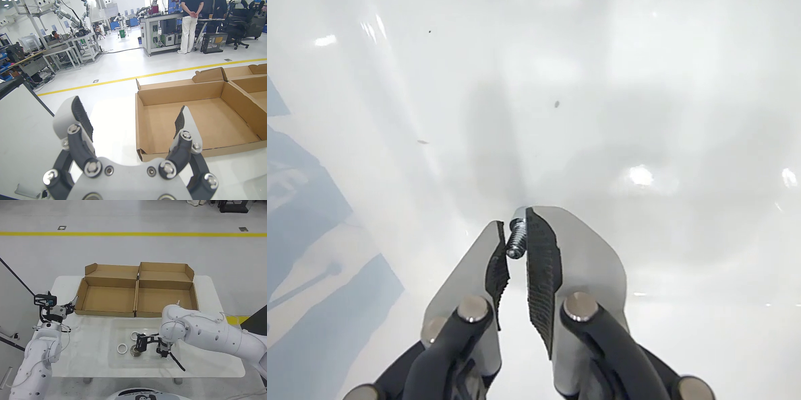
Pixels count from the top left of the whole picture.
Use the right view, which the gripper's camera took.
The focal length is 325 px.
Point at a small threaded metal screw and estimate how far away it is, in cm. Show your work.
Location: (516, 239)
Edges: (516, 217), (516, 259)
Apparent size = 259 - 217 = 42 px
True size ≈ 1.8 cm
Depth = focal length × true size / apparent size = 325 × 1.8 / 42 = 13.9 cm
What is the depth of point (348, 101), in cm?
11.2
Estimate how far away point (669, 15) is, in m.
0.08
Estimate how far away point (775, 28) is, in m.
0.08
